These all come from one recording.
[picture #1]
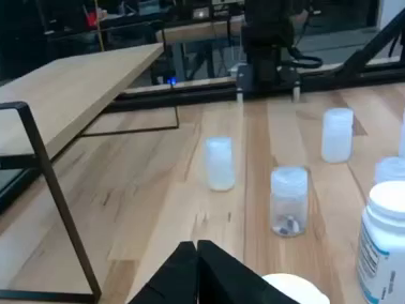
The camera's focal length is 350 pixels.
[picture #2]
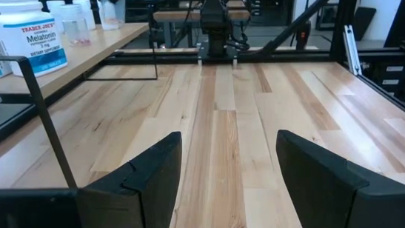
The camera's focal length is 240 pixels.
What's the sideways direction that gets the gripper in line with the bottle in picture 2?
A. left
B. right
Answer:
A.
